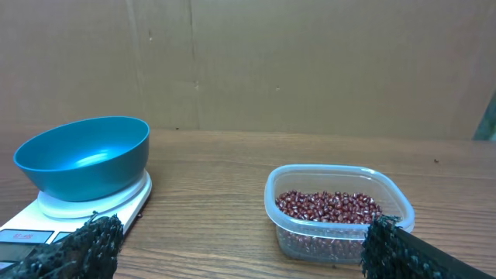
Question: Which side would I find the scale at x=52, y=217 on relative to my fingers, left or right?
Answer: left

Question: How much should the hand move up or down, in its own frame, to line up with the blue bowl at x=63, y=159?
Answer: 12.2 cm down

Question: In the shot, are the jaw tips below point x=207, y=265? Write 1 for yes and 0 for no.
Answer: 0

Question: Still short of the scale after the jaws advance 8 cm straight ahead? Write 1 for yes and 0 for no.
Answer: 1

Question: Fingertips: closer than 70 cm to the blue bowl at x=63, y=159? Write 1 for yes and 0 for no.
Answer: 1

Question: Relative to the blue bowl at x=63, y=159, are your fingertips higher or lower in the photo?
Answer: lower

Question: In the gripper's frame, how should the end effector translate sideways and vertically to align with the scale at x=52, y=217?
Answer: 25.0 cm left, 15.5 cm down

